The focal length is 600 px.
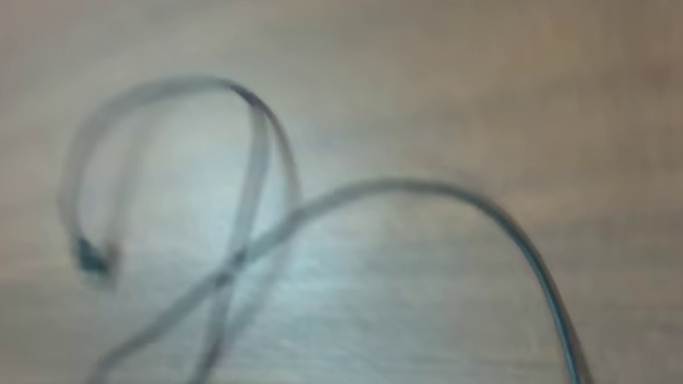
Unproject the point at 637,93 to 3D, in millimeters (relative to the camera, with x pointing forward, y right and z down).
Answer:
(233, 114, -38)

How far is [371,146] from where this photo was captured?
0.289 meters

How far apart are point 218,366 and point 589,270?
194mm

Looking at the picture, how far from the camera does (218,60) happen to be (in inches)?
13.62

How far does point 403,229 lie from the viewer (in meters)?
0.276

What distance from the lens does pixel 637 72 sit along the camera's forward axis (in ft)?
0.768

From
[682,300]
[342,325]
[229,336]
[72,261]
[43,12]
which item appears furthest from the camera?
[43,12]

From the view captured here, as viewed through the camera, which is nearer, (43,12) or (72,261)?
(72,261)

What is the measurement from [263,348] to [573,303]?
0.153 meters

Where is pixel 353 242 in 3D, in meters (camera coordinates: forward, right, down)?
(0.287, 0.006, 0.024)

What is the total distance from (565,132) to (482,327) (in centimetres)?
8.8

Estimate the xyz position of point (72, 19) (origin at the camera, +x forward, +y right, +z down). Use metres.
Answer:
(0.421, -0.191, -0.122)

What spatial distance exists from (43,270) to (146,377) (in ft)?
0.401

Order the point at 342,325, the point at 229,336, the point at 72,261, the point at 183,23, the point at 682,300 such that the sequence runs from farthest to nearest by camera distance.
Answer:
1. the point at 72,261
2. the point at 183,23
3. the point at 229,336
4. the point at 342,325
5. the point at 682,300

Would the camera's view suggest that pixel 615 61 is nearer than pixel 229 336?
Yes

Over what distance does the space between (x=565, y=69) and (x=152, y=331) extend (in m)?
0.261

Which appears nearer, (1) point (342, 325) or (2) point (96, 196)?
(1) point (342, 325)

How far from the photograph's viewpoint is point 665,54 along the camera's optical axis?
0.755 ft

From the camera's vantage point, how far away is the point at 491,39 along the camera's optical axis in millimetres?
265

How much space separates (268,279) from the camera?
309mm

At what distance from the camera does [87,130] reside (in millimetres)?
398

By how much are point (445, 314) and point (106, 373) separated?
0.731ft

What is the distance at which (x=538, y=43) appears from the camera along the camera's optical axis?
25.5cm
